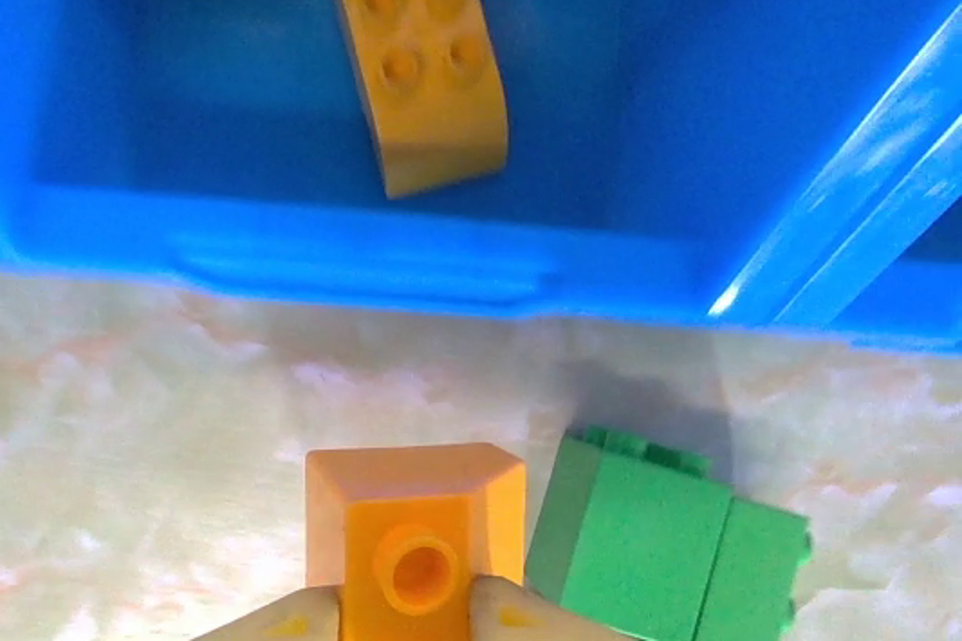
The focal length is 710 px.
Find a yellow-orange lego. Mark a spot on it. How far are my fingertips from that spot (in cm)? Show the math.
Where the fingertips would meet: pixel (402, 621), depth ≈ 9.3 cm
Yellow-orange lego: pixel (410, 6), depth ≈ 16.5 cm
Ahead = object depth − fingertip depth = 16.5 − 9.3 = 7.2 cm
Right of the fingertips ≈ 0.3 cm
Down from the fingertips ≈ -11.6 cm
Total distance = √(ahead² + right² + down²) = √(7.2² + 0.3² + (-11.6)²) = 13.7 cm
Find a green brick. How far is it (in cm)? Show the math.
Position in the image: (748, 611)
Edges: (709, 585), (791, 606)
Apparent size = √((791 − 709)² + (606 − 585)²) = 85 px
Real size ≈ 2.0 cm
Depth = focal length × real size / apparent size = 710 × 2.0 / 85 = 16.7 cm
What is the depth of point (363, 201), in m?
0.184
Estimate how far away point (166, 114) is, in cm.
18.2
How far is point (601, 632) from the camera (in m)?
0.075
